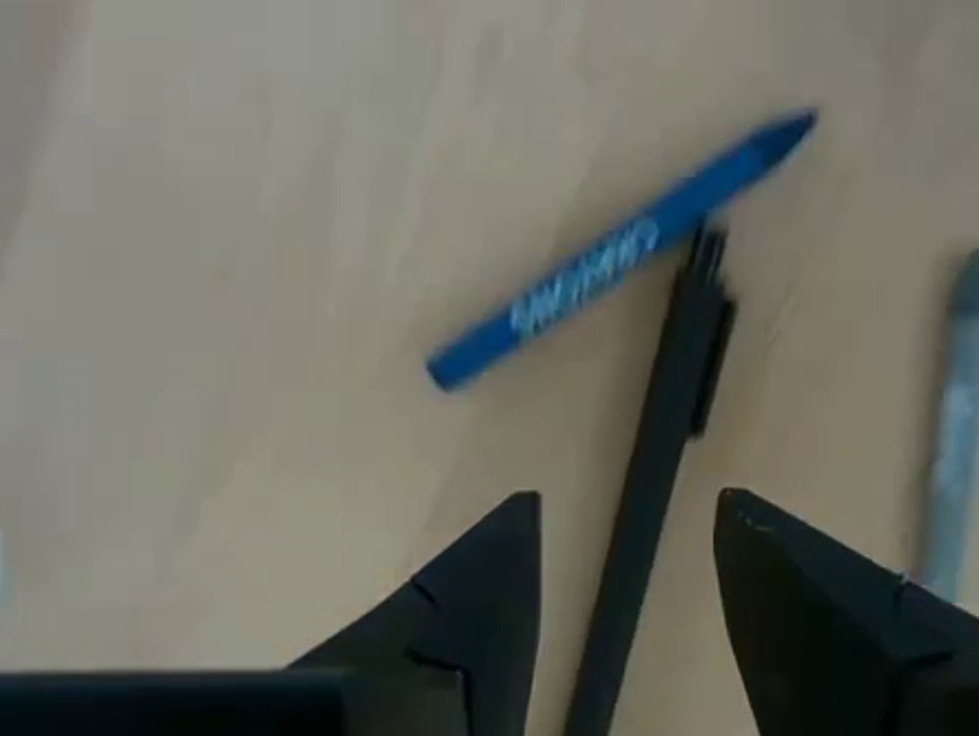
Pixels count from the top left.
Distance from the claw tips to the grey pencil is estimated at 8.7 cm.
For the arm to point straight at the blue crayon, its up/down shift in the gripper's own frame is 3.6 cm up.
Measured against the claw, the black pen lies right.
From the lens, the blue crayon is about 13.8 cm away.
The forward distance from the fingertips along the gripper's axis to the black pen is 3.9 cm.
